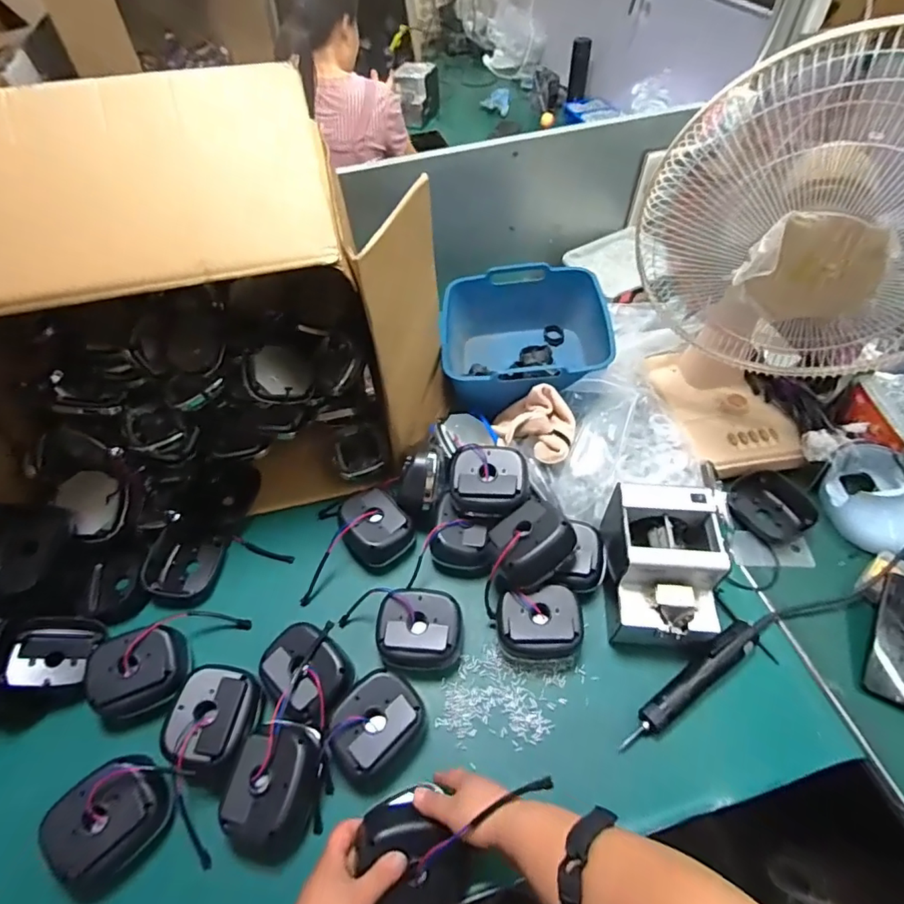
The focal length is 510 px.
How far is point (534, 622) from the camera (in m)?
0.660
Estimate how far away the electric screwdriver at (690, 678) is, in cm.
65.8
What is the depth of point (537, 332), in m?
0.894
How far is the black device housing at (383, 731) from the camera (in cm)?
63.2
